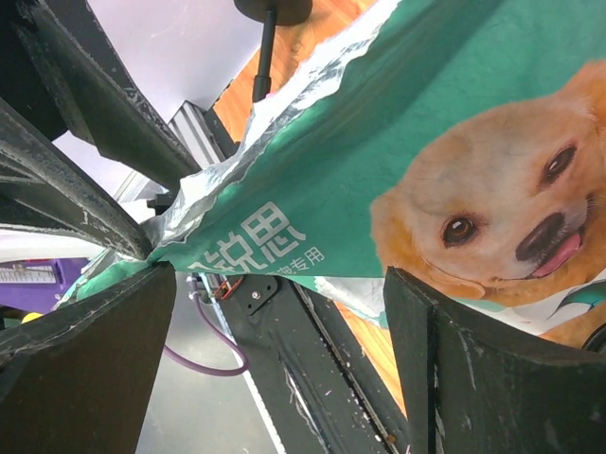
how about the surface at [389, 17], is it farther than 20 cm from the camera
No
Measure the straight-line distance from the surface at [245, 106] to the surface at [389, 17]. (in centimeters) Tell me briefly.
Between the surface at [245, 106] and the surface at [389, 17], the distance is 58.4 cm.
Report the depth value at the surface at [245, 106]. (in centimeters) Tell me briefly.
In camera coordinates, the surface at [245, 106] has a depth of 64.3 cm.
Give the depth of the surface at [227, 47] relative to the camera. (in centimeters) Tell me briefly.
The camera is separated from the surface at [227, 47] by 69.1 cm.
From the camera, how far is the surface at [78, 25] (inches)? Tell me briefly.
The camera sees the surface at [78, 25] at a depth of 5.1 in.
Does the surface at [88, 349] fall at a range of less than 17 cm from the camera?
Yes
